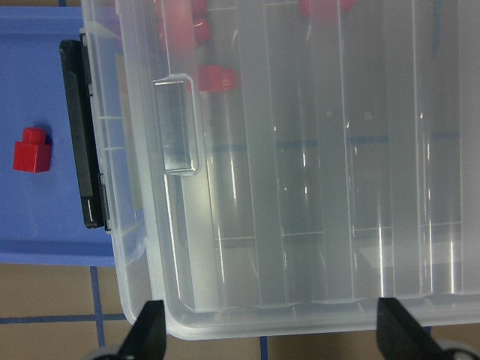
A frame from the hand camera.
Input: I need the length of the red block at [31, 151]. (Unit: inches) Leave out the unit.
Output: 2.4
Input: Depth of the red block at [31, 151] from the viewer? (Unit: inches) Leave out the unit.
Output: 17.7
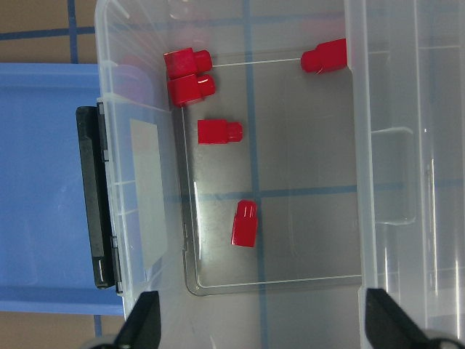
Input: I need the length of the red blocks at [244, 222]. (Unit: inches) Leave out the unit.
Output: 2.4
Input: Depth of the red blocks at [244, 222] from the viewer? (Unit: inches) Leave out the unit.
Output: 17.2
